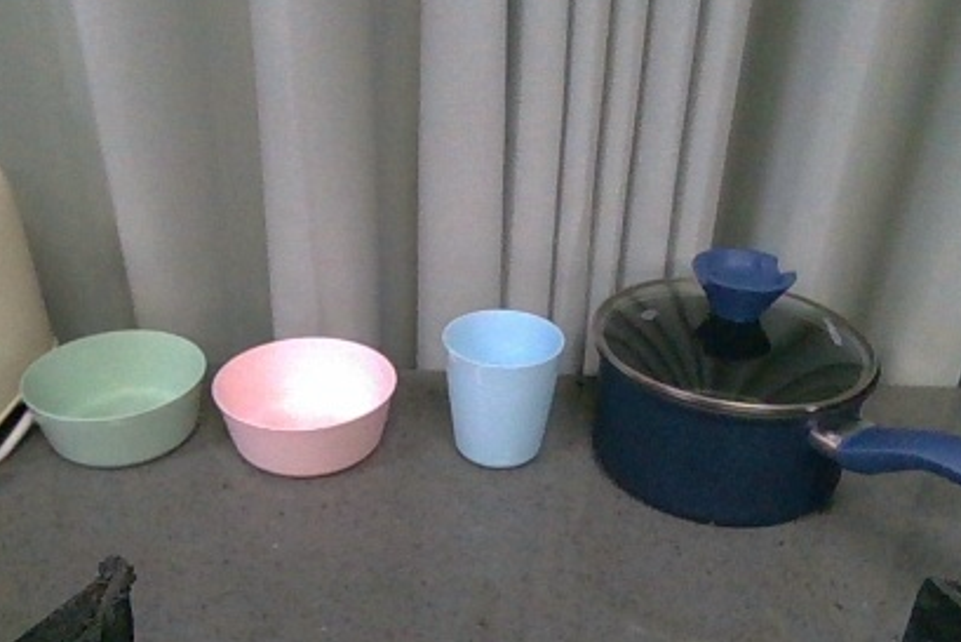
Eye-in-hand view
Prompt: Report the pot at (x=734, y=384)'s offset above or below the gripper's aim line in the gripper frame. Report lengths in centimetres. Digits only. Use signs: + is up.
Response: -18.5

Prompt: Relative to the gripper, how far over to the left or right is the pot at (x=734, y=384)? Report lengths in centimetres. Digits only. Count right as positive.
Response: 15.6

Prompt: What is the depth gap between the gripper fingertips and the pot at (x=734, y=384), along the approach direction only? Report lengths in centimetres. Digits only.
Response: 37.6

